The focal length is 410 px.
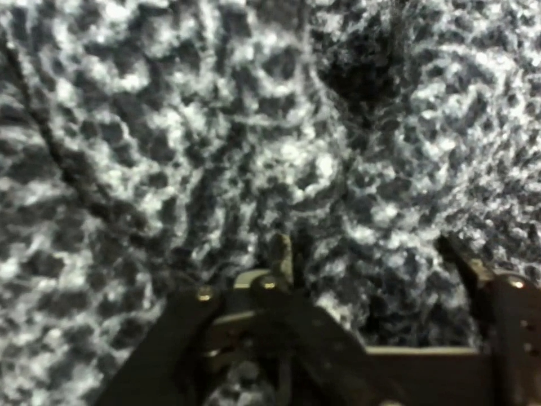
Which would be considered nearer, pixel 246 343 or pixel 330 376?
pixel 330 376

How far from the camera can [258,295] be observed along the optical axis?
4.62 inches

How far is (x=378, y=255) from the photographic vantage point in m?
0.14

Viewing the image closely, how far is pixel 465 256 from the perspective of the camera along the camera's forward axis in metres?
0.14

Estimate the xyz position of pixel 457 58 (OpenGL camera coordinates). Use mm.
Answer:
(60, 46, -130)

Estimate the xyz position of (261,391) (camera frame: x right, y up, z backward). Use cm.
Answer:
(-0.2, -5.5, -12.1)

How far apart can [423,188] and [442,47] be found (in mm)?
47

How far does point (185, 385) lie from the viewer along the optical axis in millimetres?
92

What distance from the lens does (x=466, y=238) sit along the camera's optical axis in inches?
6.41

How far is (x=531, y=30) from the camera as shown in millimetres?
131

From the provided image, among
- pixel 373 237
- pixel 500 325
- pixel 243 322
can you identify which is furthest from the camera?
pixel 373 237

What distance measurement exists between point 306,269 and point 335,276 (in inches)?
0.41

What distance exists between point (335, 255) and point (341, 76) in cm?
7.8

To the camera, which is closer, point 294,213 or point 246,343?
point 246,343

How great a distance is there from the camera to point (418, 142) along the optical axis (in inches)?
5.08

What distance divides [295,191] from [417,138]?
0.141 ft

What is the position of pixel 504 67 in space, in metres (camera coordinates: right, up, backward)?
(0.074, 0.043, -0.128)

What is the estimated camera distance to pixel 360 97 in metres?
0.17

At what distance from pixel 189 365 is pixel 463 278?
0.312 feet

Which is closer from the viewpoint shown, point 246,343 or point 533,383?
point 533,383

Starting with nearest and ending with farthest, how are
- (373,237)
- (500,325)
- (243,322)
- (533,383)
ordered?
(533,383) → (500,325) → (243,322) → (373,237)

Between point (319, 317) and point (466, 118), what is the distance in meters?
0.08

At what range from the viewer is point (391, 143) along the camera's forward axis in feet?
0.44
